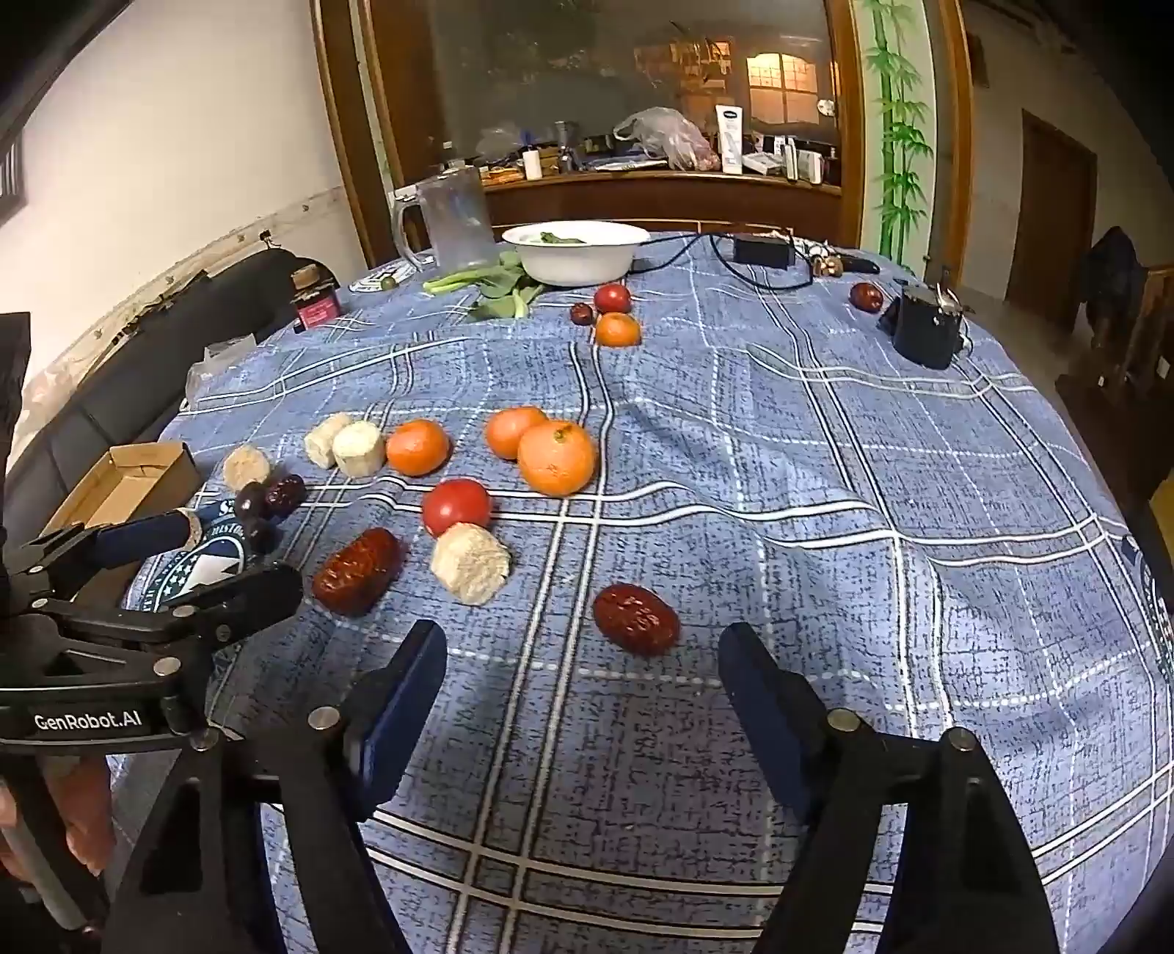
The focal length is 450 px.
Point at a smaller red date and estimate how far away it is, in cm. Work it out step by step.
Position in the image: (633, 617)
Opposite edges: (598, 595), (674, 644)
Size in pixels = sqrt((674 - 598)**2 + (644 - 595)**2) = 90 px
True size ~ 3.1 cm
Distance from the camera = focal length * true size / size in pixels = 450 * 3.1 / 90 = 15.5 cm
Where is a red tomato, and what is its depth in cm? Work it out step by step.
Position in the image: (454, 501)
Opposite edges: (422, 512), (489, 498)
Size in pixels = sqrt((489 - 422)**2 + (512 - 498)**2) = 68 px
True size ~ 3.0 cm
Distance from the camera = focal length * true size / size in pixels = 450 * 3.0 / 68 = 19.9 cm
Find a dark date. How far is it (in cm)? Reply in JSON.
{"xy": [352, 577], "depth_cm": 16.7}
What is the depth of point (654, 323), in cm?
34.2
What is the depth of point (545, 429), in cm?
20.3
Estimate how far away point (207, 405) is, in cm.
37.1
